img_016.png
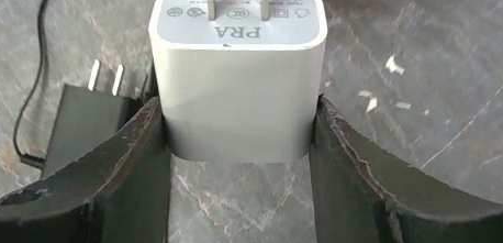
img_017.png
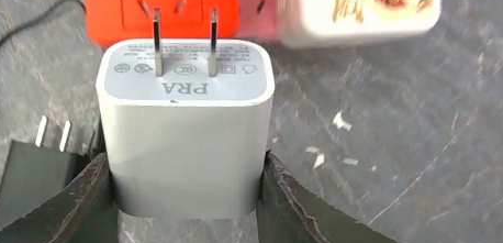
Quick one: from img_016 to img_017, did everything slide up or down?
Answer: Down
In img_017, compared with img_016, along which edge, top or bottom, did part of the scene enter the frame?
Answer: Top
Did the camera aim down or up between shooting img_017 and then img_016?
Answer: Down
